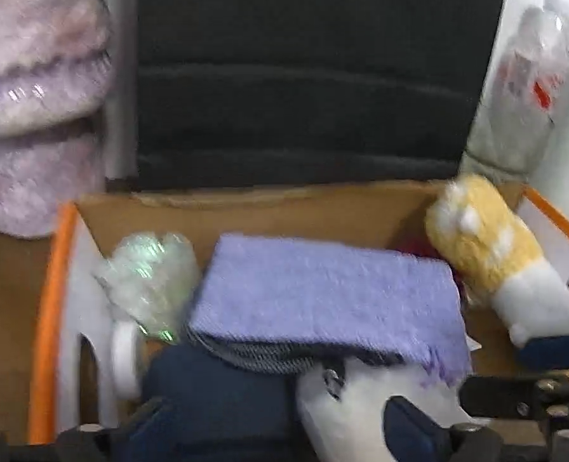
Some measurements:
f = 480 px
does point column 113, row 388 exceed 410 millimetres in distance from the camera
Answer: no
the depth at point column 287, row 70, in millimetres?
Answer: I'd estimate 308 millimetres.
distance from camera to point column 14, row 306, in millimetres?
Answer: The depth is 269 millimetres.
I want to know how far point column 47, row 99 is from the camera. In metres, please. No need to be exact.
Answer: That's 0.27 metres.
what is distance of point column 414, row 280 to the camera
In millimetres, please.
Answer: Close to 260 millimetres.
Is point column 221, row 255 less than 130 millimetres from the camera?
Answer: no
